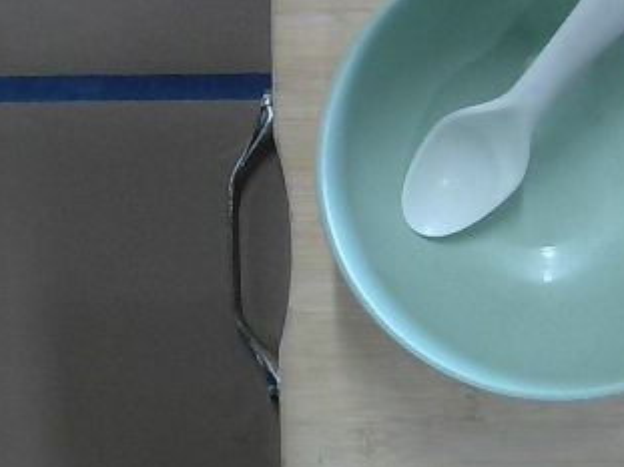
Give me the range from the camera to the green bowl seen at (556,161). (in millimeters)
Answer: Roughly 312 mm from the viewpoint.
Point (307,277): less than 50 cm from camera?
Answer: Yes.
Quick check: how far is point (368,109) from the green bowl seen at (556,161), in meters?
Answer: Around 0.072 m.
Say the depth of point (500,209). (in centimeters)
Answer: It's 31.4 cm away.
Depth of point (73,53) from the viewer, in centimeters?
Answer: Its depth is about 35.9 cm.
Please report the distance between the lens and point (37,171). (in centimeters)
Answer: Approximately 36.4 cm.
